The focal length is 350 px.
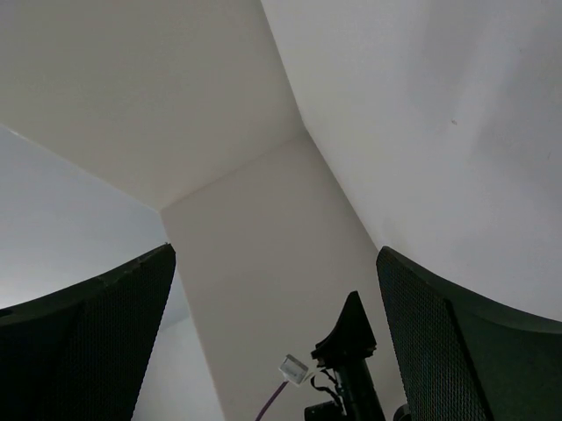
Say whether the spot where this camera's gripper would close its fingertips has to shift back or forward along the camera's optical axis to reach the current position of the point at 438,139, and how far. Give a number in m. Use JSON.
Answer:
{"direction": "forward", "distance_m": 0.066}

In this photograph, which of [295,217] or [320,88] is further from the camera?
[295,217]

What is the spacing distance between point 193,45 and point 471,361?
0.720 metres

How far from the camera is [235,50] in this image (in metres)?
0.715

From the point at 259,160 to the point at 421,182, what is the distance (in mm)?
835

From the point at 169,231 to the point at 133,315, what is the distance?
1.028 m

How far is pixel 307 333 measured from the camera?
2.921 feet

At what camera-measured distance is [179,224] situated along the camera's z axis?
3.551 ft

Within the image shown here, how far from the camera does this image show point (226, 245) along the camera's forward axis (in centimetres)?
102.3

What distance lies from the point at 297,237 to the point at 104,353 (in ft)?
2.928

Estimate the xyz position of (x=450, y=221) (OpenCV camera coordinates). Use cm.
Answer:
(12.7, 1.1, 27.1)

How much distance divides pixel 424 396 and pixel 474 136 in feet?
0.430

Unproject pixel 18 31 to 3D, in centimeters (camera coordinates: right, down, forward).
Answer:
(-40.6, -26.5, 51.2)

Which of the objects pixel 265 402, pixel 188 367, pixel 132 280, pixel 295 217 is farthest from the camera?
pixel 188 367

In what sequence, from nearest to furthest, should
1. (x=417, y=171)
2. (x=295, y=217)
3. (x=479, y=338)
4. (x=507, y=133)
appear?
1. (x=479, y=338)
2. (x=507, y=133)
3. (x=417, y=171)
4. (x=295, y=217)

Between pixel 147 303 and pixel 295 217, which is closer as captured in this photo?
pixel 147 303

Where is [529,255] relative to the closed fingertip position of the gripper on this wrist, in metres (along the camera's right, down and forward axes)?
(0.135, 0.006, 0.033)

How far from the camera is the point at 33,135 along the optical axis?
66.0 centimetres

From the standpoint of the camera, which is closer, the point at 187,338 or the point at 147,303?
the point at 147,303

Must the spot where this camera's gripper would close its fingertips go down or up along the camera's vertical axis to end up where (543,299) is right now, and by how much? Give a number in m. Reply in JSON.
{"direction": "down", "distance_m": 0.033}

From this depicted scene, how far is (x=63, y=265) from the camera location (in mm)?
1214

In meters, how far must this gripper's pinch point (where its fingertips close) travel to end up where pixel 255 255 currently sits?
0.856

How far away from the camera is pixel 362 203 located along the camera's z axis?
0.696 m

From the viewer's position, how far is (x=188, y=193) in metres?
1.062

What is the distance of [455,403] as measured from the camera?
0.260ft

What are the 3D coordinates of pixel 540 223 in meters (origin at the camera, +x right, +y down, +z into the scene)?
(0.116, 0.007, 0.158)

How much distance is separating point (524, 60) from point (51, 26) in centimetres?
64.8
